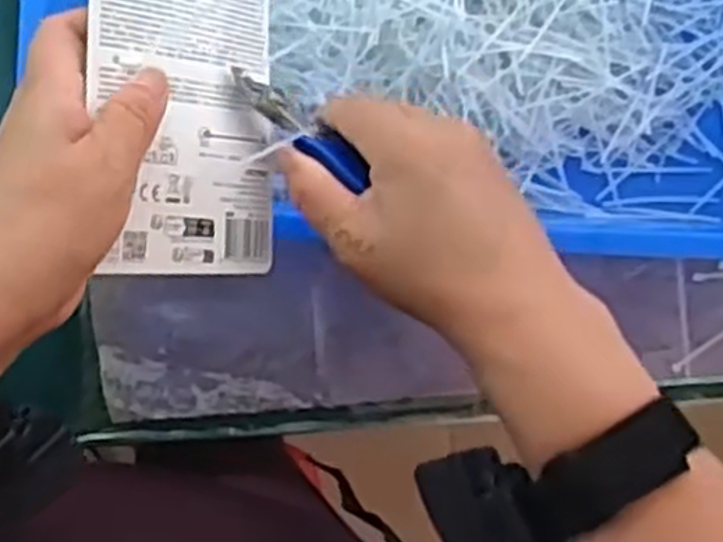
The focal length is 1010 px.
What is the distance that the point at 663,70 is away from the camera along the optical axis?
1.939 ft

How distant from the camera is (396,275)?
40.3cm

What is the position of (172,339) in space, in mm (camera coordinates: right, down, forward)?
(-110, 38, 569)

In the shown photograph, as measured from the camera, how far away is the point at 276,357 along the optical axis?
1.899 feet

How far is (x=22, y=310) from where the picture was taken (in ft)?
1.103

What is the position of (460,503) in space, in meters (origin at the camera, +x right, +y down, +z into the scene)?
(0.034, 0.088, 0.407)

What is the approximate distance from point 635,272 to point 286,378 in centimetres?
20.6

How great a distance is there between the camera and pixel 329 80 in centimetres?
53.2

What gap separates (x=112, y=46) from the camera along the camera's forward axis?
38.1 centimetres

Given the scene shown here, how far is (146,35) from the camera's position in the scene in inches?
15.49

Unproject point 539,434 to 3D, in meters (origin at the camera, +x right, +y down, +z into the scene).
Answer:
(0.059, 0.057, 0.382)

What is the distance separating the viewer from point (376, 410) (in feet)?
1.958

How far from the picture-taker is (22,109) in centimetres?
35.9

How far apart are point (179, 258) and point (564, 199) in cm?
26.3

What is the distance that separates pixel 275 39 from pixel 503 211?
0.181 meters
